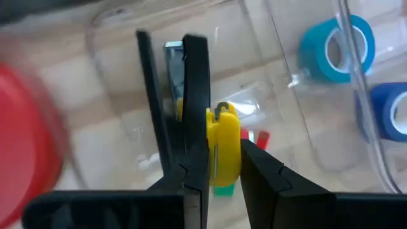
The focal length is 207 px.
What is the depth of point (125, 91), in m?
0.180
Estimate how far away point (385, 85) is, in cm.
21.4
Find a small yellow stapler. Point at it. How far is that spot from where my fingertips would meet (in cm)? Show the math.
Where the fingertips would meet: pixel (224, 152), depth ≈ 11.0 cm
Small yellow stapler: pixel (222, 158), depth ≈ 9.0 cm
Ahead = object depth − fingertip depth = 9.0 − 11.0 = -2.0 cm
Right of the fingertips ≈ -0.2 cm
Down from the fingertips ≈ -0.1 cm
Total distance = √(ahead² + right² + down²) = √((-2.0)² + (-0.2)² + (-0.1)²) = 2.0 cm
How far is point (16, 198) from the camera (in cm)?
15.3
